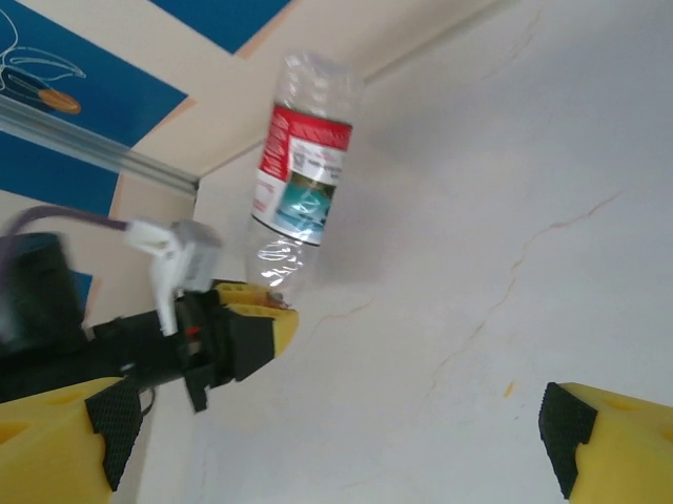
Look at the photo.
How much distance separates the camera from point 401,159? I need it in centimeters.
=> Approx. 44.2 centimeters.
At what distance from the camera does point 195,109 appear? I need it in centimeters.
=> Approx. 64.8 centimeters.
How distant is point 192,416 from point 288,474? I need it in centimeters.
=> Approx. 23.9 centimeters.
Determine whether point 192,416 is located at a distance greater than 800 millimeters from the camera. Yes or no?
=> No.
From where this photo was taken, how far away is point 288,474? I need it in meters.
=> Approx. 0.439 meters.
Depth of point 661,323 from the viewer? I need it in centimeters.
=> Approx. 24.8 centimeters.
